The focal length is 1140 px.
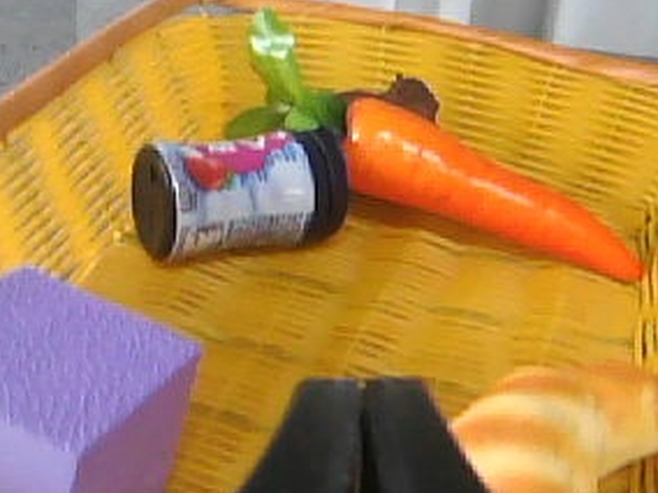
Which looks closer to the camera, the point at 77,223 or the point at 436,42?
the point at 77,223

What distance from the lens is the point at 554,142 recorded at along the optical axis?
0.55 metres

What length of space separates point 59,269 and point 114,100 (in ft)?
0.28

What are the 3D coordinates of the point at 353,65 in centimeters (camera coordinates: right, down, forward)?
(1.2, -9.0, 56.4)

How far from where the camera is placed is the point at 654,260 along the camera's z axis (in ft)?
1.62

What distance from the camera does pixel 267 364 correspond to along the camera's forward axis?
0.42 m

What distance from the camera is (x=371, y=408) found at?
0.342 ft

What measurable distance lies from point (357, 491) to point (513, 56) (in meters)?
0.48

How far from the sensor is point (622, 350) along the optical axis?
1.466ft

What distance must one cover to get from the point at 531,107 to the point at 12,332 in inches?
12.46

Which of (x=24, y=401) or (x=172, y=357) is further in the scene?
(x=172, y=357)

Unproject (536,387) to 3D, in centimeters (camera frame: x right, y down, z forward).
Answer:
(6.4, 4.3, 35.2)

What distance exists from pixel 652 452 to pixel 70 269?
0.22 metres

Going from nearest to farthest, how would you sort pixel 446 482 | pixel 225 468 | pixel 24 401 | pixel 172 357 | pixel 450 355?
pixel 446 482 < pixel 24 401 < pixel 172 357 < pixel 225 468 < pixel 450 355

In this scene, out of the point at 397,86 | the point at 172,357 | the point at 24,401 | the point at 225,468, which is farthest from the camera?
the point at 397,86

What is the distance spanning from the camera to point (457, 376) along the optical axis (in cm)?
42.7

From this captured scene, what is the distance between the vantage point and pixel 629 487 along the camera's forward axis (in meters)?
0.38

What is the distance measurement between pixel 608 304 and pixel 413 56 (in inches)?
6.43

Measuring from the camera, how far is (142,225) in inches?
18.13

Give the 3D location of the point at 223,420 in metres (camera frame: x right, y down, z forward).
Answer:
(-0.036, 0.059, 0.391)

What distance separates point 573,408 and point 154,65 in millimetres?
261

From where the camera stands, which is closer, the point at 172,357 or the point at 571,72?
the point at 172,357

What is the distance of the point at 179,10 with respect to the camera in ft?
1.79
